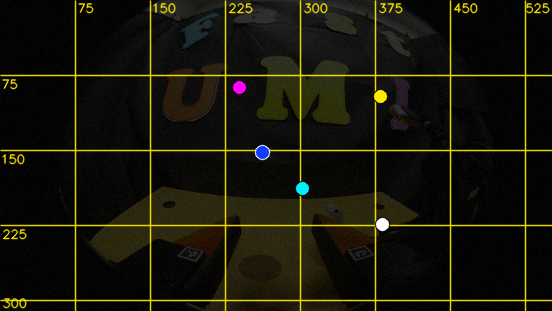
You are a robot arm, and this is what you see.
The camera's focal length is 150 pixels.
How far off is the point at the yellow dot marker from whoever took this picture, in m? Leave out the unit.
0.445
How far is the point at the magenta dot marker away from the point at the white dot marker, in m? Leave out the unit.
0.710
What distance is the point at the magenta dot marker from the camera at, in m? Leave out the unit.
0.474
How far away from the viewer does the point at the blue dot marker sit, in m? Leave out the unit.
0.484
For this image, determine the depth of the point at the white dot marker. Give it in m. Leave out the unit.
0.317
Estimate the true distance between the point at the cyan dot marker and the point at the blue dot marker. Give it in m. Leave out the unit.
0.202
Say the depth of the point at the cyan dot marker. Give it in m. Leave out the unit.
0.512
